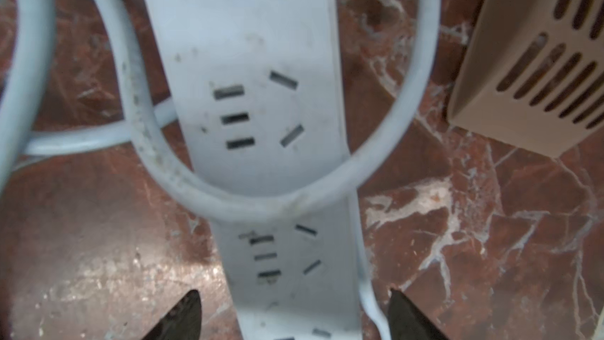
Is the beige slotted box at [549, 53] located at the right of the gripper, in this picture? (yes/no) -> Yes.
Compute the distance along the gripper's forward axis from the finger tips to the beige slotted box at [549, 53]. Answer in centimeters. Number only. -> 4.3
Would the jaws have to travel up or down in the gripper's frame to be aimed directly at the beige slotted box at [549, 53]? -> up
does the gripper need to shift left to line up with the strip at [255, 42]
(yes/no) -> Yes.
